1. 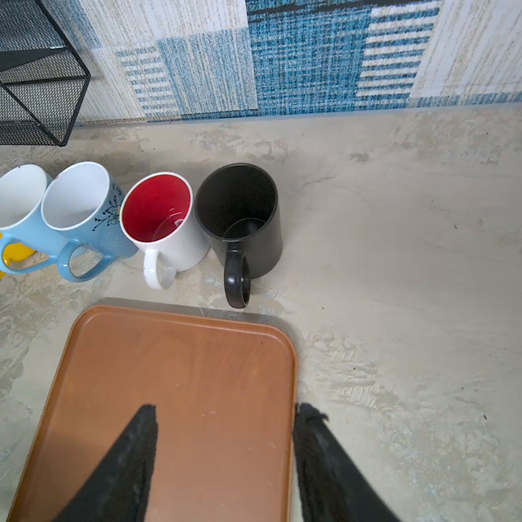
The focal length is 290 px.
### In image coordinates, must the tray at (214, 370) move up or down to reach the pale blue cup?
Up.

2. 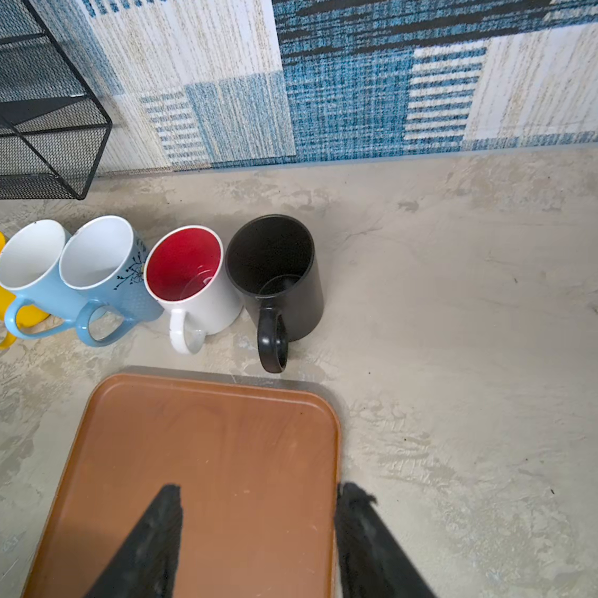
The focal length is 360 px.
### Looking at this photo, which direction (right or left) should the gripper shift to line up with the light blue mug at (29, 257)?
Left.

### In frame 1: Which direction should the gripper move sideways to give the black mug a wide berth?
Left.

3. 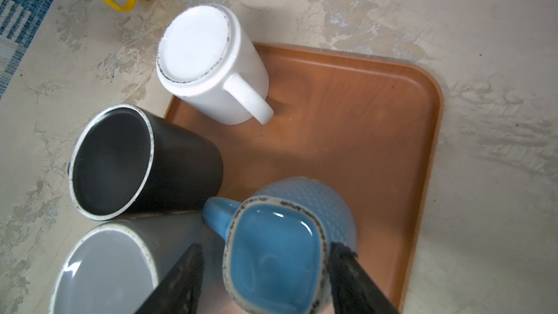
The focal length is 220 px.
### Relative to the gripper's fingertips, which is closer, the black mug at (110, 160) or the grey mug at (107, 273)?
The grey mug.

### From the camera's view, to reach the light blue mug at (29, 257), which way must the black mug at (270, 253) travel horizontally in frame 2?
Left.

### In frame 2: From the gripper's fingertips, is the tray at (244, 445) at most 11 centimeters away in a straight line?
No.

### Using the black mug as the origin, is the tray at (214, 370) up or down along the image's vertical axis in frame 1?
Down.

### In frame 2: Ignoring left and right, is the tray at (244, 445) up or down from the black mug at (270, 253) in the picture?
Down.

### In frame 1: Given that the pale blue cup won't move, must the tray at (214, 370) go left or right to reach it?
Left.

